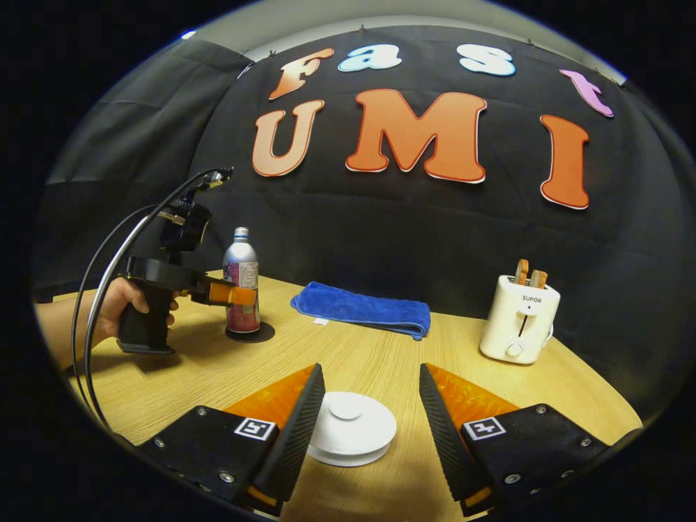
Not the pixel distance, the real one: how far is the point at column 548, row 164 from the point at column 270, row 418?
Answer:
69.9 centimeters
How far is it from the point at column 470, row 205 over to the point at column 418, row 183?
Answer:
14.5 centimeters
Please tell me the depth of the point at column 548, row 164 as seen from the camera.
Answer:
36.3 centimeters
